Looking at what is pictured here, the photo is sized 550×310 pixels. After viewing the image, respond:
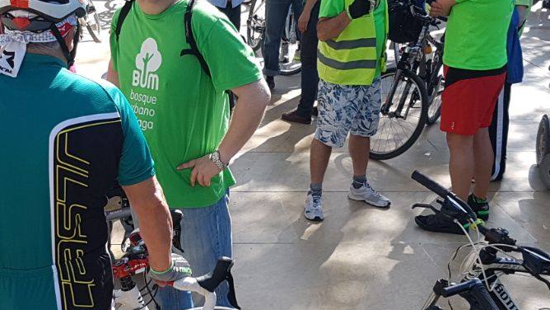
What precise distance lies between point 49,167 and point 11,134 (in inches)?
5.1

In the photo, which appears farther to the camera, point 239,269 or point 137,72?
point 239,269

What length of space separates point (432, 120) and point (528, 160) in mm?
1020

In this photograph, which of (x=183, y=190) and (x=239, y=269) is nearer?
(x=183, y=190)

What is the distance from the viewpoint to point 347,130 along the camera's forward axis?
5.98 m

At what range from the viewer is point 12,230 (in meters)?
2.37

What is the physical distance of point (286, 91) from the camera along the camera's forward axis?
29.6ft

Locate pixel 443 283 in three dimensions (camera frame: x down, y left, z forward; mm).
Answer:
(446, -582, 3270)

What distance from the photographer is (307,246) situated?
5.71m

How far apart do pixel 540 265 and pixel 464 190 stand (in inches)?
108

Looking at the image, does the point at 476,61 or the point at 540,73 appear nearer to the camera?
the point at 476,61

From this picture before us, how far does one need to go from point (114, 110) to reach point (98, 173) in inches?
6.9

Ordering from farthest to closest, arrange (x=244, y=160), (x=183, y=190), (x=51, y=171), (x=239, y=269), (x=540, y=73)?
1. (x=540, y=73)
2. (x=244, y=160)
3. (x=239, y=269)
4. (x=183, y=190)
5. (x=51, y=171)

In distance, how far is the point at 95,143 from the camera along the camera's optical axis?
7.85ft

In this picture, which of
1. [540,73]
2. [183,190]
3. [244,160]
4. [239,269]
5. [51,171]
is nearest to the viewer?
[51,171]

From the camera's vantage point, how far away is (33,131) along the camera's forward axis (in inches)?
91.0

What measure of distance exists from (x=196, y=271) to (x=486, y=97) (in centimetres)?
259

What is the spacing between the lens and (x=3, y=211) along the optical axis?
7.72ft

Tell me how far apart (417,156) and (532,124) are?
4.56 ft

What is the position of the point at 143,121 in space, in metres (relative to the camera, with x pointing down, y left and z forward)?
(-0.13, 0.52, 3.62)

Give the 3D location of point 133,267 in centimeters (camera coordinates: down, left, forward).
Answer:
(37, 47, 301)

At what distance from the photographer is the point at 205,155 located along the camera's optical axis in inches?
143

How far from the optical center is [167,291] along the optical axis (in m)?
3.78
